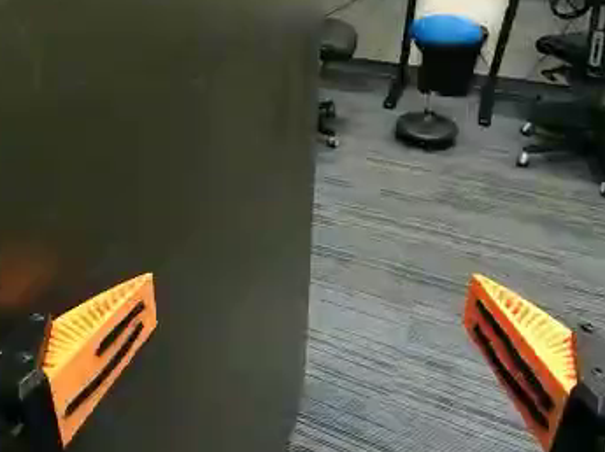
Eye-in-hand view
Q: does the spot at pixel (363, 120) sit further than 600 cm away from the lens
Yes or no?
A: no
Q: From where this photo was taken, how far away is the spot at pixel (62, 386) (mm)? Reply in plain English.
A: The spot at pixel (62, 386) is at a depth of 128 mm.
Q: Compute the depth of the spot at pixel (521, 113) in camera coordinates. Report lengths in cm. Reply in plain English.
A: The distance between the lens and the spot at pixel (521, 113) is 246.4 cm.
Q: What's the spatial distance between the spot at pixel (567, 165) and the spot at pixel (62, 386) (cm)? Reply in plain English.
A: In the real scene, the spot at pixel (567, 165) and the spot at pixel (62, 386) are separated by 232.5 cm, point to point.
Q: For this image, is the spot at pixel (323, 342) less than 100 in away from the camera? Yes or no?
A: yes
